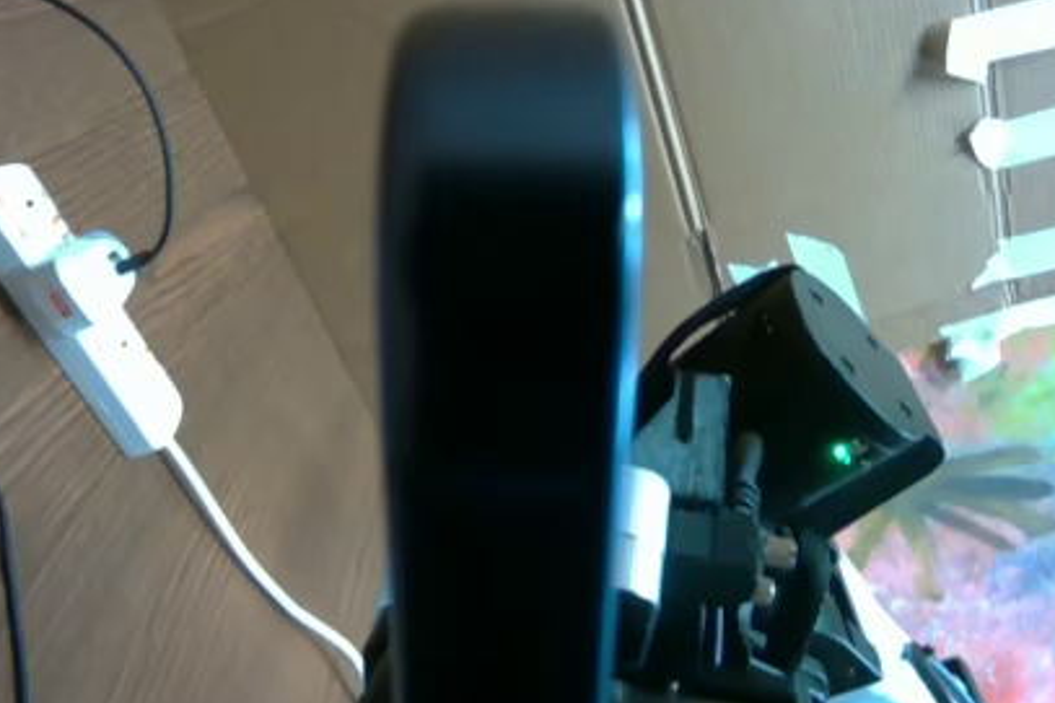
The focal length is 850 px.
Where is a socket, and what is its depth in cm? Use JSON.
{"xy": [50, 268], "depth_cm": 50.4}
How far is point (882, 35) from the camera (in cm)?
80.4
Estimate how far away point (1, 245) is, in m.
0.500
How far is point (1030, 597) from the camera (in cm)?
110.9
